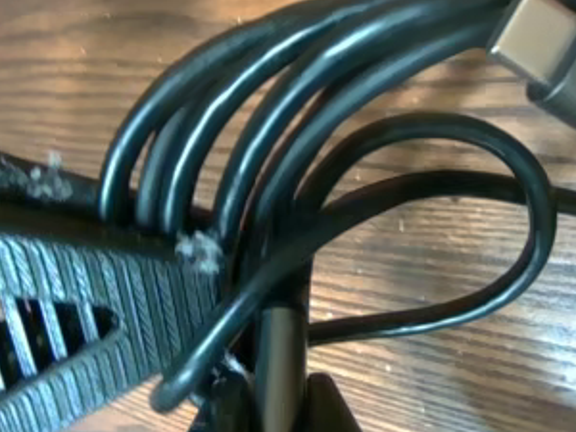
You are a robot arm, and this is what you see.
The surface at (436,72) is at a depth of 14.1 cm.
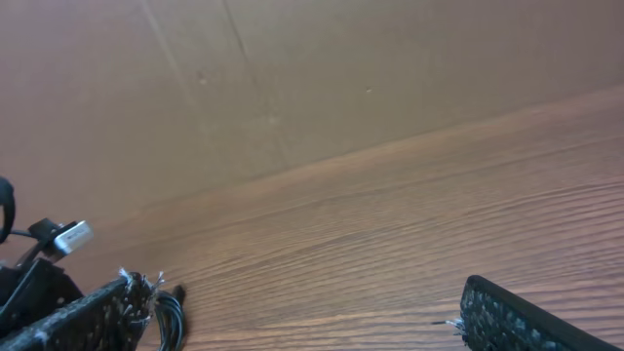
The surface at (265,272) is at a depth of 39.5 cm.
